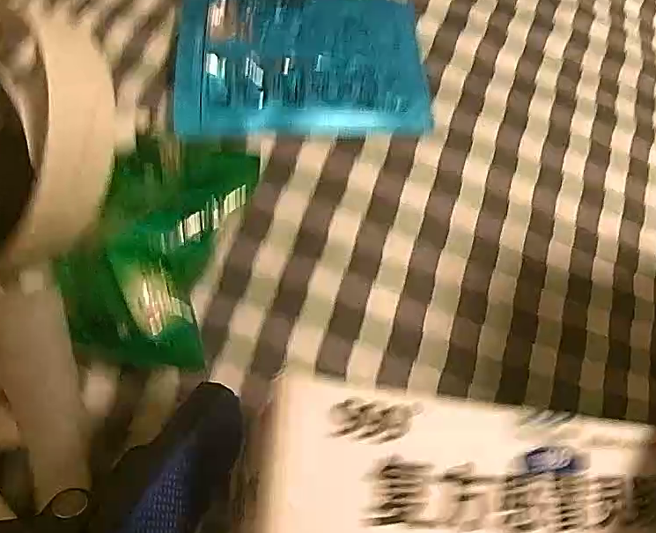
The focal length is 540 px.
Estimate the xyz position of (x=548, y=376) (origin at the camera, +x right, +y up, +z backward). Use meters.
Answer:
(0.070, -0.037, -0.163)

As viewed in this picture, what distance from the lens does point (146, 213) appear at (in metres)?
0.15

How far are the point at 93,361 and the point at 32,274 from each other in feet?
0.11

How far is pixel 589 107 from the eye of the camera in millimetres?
203

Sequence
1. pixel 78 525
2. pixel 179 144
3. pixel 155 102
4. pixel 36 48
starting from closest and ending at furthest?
pixel 78 525, pixel 36 48, pixel 179 144, pixel 155 102

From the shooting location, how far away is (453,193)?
18.5 cm

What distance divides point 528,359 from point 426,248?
5.0 centimetres

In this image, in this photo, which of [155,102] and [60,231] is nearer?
[60,231]

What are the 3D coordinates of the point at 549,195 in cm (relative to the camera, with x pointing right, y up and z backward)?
(8.2, 2.6, -18.8)

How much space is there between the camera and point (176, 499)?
87 mm

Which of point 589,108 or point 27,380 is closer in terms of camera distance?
point 27,380

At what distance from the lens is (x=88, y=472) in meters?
0.14

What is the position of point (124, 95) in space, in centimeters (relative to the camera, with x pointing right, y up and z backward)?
(-7.9, 6.0, -18.6)

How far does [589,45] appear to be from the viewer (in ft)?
0.70

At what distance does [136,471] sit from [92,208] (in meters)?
0.09

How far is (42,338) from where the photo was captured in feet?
0.42

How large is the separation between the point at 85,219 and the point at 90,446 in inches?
2.52

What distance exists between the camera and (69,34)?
136 mm

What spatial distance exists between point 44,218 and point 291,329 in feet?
0.26

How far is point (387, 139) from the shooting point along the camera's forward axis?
7.48 inches

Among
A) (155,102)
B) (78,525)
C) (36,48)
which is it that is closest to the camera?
(78,525)

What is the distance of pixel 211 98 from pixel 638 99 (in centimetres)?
18.2

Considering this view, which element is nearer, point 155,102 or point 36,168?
point 36,168
